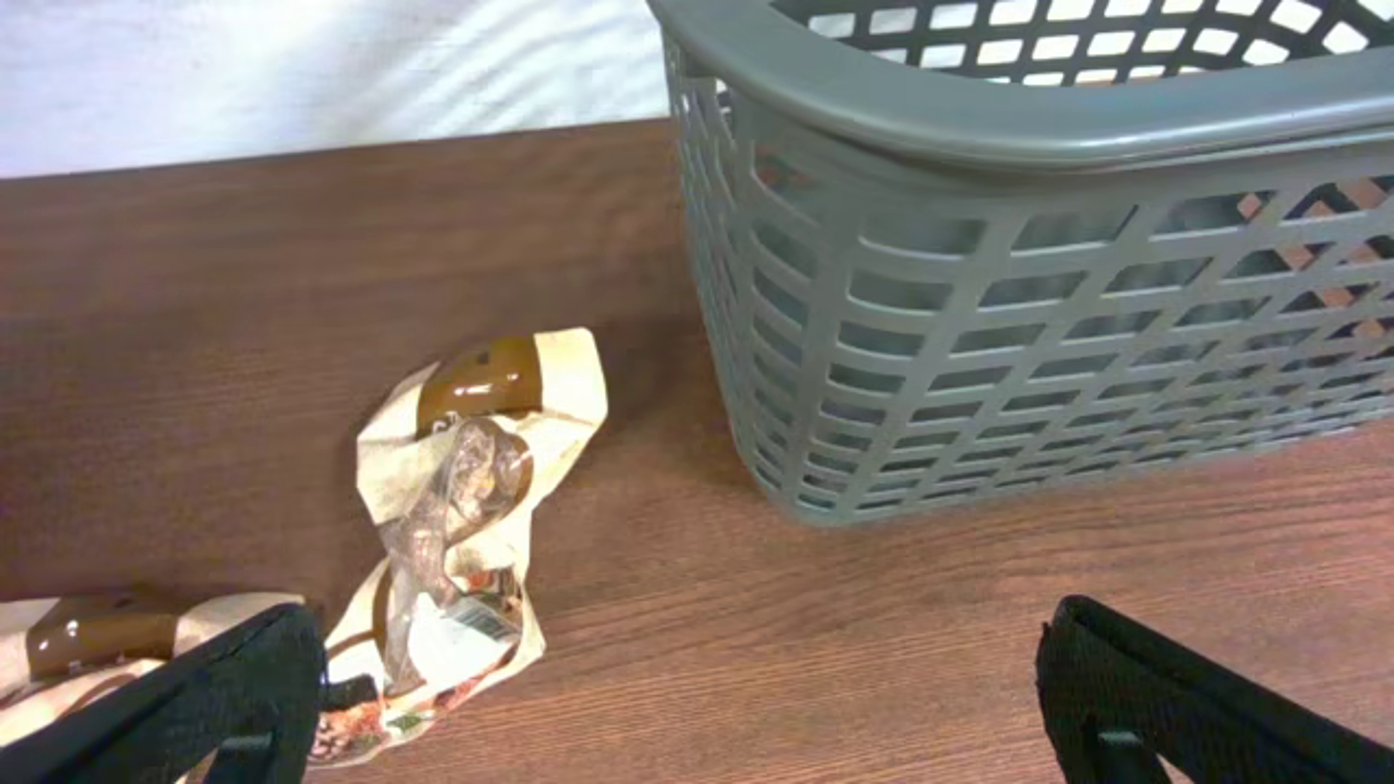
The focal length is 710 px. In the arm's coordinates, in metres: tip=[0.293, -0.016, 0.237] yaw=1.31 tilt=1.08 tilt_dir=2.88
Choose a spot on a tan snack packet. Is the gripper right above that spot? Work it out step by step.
Tan snack packet: at (475, 434)
Going straight down, the gripper lands: below the image
Gap right in the image ≈ -0.103 m
Gap up in the image ≈ 0.149 m
Image right, in the arm's axes = (cos(yaw), sin(yaw)) = (cos(1.31), sin(1.31)) = (0.258, 0.966)
Image up, in the arm's axes = (-sin(yaw), cos(yaw)) = (-0.966, 0.258)
Move = gap right · image right + gap up · image up = -0.103 · (0.258, 0.966) + 0.149 · (-0.966, 0.258) = (-0.171, -0.061) m
Target = tip + move = (0.293, -0.016) + (-0.171, -0.061) = (0.122, -0.077) m
Length of the move = √((-0.171)² + (-0.061)²) = 0.182 m
Lined up (within 0.02 m)? 0.182 ≥ 0.02, so no
